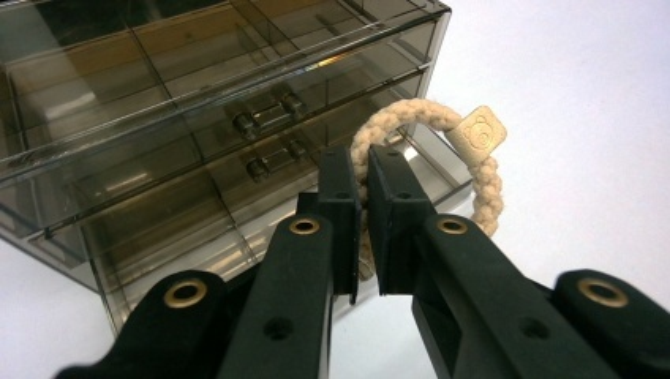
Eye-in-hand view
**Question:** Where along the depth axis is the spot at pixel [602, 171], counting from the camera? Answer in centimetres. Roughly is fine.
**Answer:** 27 centimeters

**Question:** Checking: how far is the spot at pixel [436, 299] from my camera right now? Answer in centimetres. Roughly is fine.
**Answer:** 7 centimeters

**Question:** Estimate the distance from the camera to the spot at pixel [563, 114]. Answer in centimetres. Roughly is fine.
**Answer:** 30 centimeters

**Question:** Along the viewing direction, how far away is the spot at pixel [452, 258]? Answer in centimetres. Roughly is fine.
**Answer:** 7 centimeters

